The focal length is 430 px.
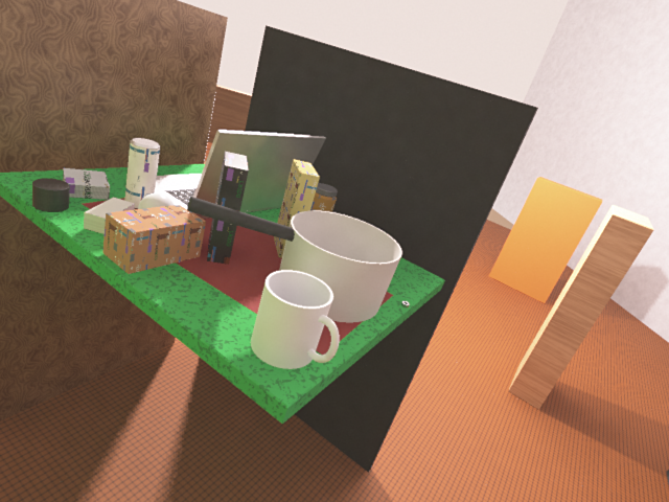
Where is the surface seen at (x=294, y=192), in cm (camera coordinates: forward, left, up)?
(79.8, 7.5, 10.9)

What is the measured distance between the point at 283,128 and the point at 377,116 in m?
0.310

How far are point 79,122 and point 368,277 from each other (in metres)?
0.791

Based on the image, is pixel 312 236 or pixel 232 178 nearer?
pixel 232 178

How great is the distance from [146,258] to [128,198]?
0.802 feet

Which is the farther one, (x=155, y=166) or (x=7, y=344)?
(x=7, y=344)

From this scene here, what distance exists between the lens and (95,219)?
0.724m

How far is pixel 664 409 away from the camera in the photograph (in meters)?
2.221

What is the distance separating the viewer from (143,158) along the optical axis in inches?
31.88

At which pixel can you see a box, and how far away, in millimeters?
(87, 183), 833 millimeters

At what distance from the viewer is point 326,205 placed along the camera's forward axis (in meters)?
1.018

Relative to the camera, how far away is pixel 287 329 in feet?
1.756

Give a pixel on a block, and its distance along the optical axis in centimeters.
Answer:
(98, 213), 72.9 centimeters

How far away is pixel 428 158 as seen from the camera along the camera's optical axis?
1046 millimetres

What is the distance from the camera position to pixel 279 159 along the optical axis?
3.126 feet

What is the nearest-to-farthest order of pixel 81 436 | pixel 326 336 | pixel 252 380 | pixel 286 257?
pixel 252 380
pixel 326 336
pixel 286 257
pixel 81 436

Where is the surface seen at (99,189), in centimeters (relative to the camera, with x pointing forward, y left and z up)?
(84.1, 46.4, 12.1)

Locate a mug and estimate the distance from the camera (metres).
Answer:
(291, 324), 0.532 metres

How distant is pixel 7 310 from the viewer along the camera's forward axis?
3.422 ft

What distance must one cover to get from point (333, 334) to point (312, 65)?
2.901ft

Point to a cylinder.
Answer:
(50, 195)
